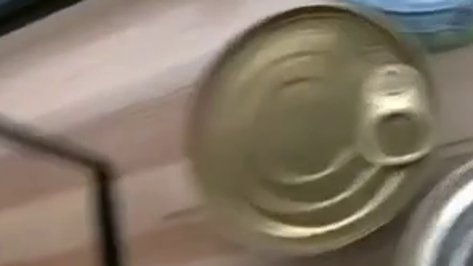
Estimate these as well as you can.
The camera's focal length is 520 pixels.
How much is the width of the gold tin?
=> Approximately 0.083 m
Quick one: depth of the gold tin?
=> Approximately 0.177 m
